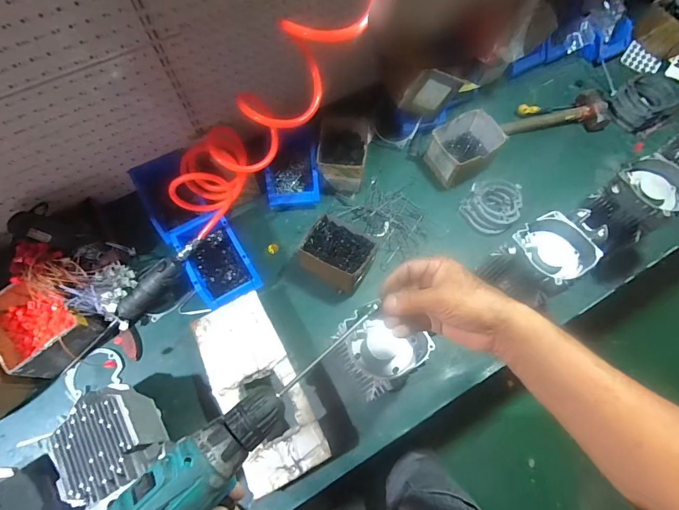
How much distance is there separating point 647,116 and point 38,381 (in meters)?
1.46

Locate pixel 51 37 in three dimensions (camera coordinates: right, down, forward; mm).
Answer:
(-434, -327, 549)

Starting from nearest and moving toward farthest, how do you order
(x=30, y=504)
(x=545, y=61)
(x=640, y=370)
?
(x=30, y=504), (x=545, y=61), (x=640, y=370)

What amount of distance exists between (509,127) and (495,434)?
106.8cm

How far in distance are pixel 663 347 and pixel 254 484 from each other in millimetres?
1852

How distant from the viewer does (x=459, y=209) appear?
33.61 inches

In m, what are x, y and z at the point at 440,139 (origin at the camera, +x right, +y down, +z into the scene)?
(0.237, -0.270, 0.857)

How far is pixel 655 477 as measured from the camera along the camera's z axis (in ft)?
0.92

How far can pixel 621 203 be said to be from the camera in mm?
672

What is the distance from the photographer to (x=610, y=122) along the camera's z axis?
0.93 metres

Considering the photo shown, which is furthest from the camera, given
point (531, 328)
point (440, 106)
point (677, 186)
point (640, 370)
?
point (640, 370)

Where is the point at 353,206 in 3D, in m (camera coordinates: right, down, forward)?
(0.034, -0.113, 0.857)

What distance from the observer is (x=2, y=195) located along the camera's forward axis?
0.72 m

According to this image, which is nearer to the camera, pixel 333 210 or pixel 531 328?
pixel 531 328

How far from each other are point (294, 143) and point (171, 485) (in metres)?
0.76

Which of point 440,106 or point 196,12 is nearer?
point 196,12

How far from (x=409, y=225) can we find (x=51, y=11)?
0.71 m

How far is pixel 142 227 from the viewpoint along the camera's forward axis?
0.88 m

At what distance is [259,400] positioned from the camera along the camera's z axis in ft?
1.08

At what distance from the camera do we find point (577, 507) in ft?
4.11

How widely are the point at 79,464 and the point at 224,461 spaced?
0.41m

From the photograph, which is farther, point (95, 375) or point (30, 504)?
point (95, 375)

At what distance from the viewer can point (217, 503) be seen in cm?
31.5
